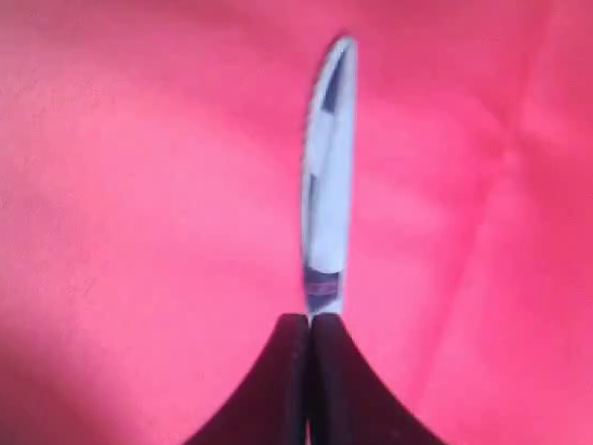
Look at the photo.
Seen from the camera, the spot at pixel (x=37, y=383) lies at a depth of 167 mm.
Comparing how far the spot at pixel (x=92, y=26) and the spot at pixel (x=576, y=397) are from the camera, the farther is the spot at pixel (x=576, y=397).
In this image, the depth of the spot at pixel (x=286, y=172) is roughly 177 mm.
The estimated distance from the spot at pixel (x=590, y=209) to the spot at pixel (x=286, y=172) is 116 mm.
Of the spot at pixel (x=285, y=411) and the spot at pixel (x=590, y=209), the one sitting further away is the spot at pixel (x=590, y=209).
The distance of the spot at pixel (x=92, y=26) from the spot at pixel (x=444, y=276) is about 141 mm.
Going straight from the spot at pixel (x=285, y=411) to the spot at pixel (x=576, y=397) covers 169 mm.
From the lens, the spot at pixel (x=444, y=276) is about 191 mm away.
